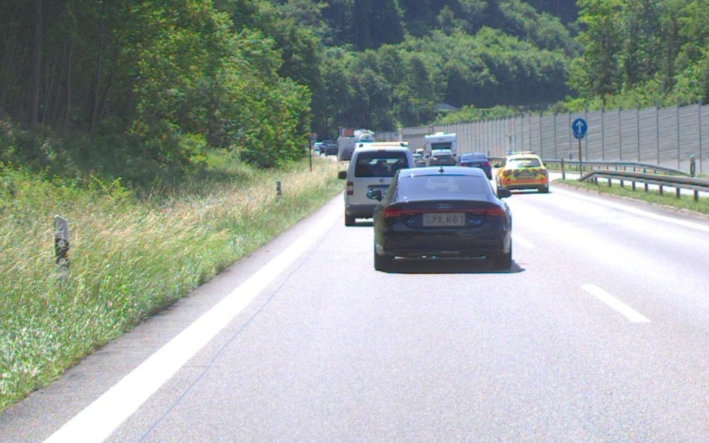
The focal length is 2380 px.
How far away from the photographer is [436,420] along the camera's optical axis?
13985 mm

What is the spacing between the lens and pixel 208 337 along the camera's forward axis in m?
20.4

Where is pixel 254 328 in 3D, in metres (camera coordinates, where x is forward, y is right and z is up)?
(21.33, -0.90, -0.95)

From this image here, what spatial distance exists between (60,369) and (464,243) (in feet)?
49.8

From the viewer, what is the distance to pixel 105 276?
22452mm

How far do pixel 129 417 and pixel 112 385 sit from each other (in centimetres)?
201

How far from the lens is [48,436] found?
43.4 feet

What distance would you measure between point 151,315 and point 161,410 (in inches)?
285

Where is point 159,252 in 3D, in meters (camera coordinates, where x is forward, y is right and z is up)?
(24.23, -1.99, -0.32)

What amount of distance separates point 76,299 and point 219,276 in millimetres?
10004

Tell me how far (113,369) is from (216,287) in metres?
11.1

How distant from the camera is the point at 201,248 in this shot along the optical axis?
29307 millimetres

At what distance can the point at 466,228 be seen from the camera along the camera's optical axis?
102ft

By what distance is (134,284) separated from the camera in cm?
2147

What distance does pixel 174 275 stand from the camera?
23.6 metres

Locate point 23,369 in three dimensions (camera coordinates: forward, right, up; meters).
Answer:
(15.67, -2.17, -0.96)

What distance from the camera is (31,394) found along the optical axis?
14925mm
